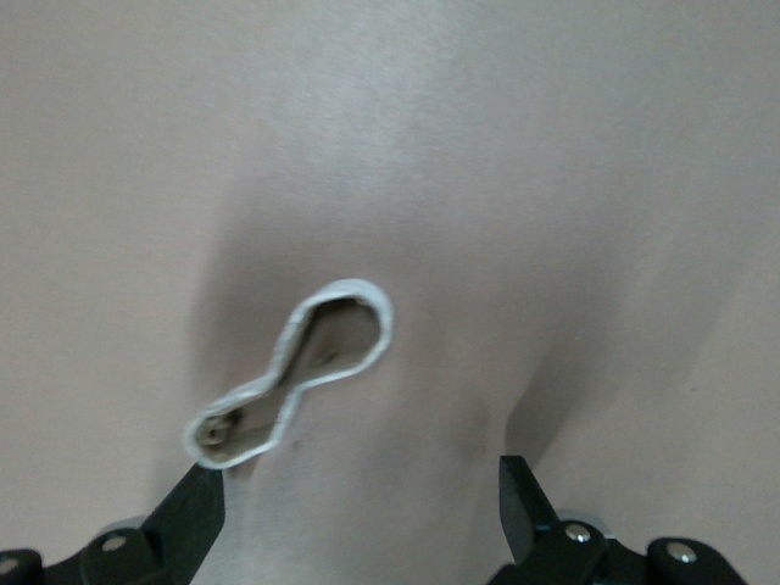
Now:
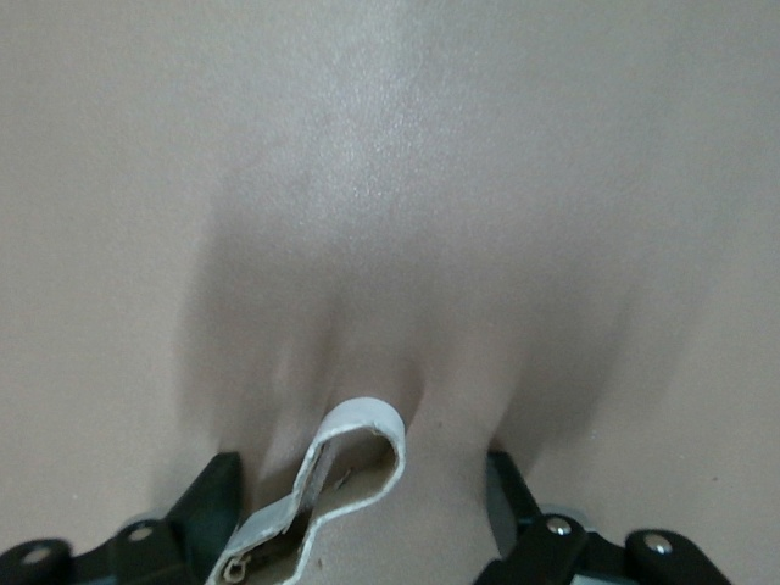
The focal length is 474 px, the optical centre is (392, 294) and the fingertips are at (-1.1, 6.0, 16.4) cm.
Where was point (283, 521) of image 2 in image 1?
[263, 385]
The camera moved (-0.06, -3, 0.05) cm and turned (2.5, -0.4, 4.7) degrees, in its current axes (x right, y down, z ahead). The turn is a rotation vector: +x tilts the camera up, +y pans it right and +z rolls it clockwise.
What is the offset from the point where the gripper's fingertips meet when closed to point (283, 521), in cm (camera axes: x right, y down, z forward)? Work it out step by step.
Same point in image 1: (263, 385)
Lens distortion: small
With the camera's turn undone = (263, 385) rotated by (-2.5, 0.4, -4.7) degrees = (274, 417)
Shift in y = 417 - 521 = -104 px
Pixels from centre = 417 - 294 = 123 px
Depth = (focal length * move down - pixels from centre * move ahead) / shift = (474 * (-3) - 123 * 0.05) / (-104) = (-1422 - 6.15) / (-104) = -1428.15 / (-104) = 13.7 cm
Right of the camera = (x - centre x) * depth / focal length = (283 - 392) * 13.7 / 474 = -3.2 cm
Down from the camera = (y - centre y) * depth / focal length = (521 - 294) * 13.7 / 474 = 6.6 cm
From the fingertips = (right, down, depth) - fingertips = (-3.2, 6.6, 13.7) - (-1.1, 6.0, 16.4) = (-2.1, 0.6, -2.7) cm
If I closed now, would that point be between the fingertips? maybe
